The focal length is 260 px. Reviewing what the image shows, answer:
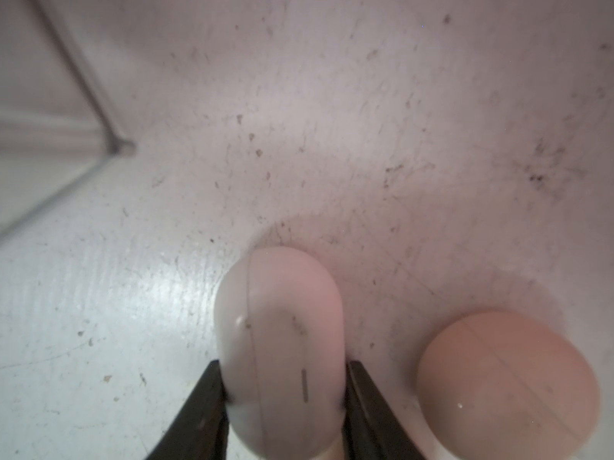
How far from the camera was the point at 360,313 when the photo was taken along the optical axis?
0.309 ft

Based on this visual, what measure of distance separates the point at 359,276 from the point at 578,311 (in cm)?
7.5

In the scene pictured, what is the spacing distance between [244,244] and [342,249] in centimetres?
3.4

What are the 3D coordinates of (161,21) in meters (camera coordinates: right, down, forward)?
(-0.043, -0.058, 0.074)

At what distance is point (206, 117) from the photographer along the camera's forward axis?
0.261 feet

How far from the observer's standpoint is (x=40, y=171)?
0.268ft

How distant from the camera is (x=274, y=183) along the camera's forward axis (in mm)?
84

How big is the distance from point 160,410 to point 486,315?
0.13m

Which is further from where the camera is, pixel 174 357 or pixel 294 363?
pixel 174 357

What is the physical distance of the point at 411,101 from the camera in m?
0.08

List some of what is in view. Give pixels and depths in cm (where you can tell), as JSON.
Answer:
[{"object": "pale pink case", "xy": [508, 383], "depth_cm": 7.9}, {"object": "white earphone case", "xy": [278, 319]}]

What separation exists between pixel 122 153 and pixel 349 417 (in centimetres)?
11.1

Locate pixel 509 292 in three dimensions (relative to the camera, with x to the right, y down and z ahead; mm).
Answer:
(69, 20, 93)

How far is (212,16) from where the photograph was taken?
0.242 feet

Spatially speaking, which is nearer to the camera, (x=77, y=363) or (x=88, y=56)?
(x=88, y=56)

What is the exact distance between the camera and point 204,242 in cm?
8.8

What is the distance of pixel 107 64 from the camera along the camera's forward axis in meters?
0.08
